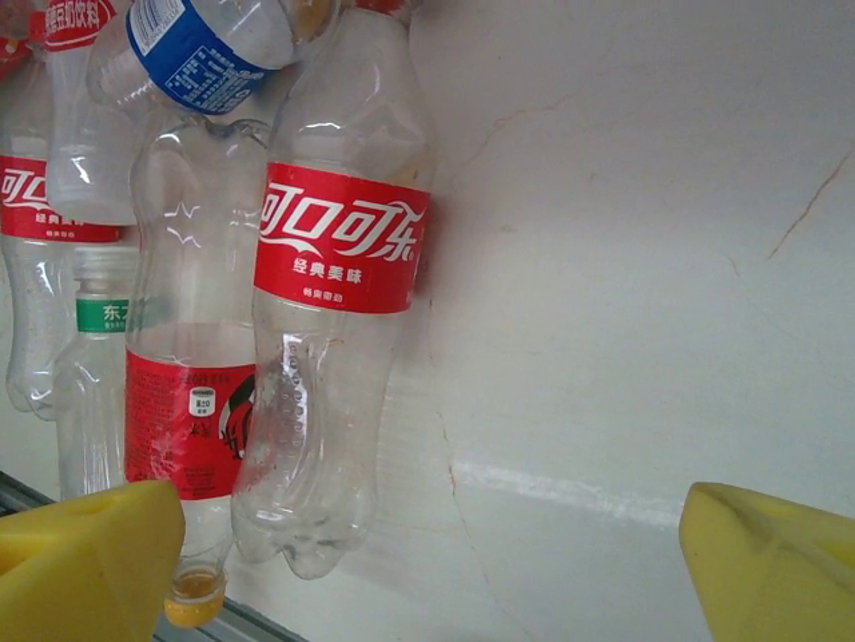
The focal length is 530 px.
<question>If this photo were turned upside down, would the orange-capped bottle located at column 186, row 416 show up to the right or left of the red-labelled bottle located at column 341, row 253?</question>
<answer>right</answer>
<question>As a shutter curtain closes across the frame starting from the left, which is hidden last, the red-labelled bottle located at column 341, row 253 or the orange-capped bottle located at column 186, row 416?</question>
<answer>the red-labelled bottle</answer>
